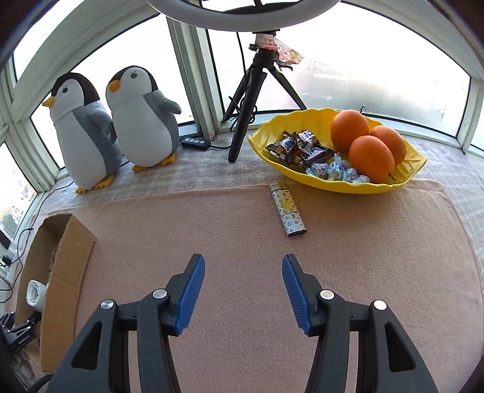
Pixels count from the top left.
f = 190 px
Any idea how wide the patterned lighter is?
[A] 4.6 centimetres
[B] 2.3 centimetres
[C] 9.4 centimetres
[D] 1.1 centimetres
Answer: B
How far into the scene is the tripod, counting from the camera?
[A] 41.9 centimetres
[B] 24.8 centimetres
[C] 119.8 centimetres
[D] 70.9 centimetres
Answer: B
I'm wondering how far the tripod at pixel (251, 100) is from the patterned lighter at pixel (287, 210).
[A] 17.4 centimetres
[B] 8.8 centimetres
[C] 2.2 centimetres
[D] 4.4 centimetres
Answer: A
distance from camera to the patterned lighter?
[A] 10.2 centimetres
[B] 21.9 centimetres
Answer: B
